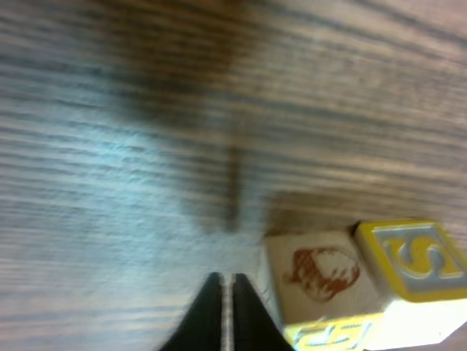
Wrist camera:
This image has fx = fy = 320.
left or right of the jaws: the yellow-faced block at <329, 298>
With the gripper as reference, the yellow-faced block at <329, 298> sits to the right.

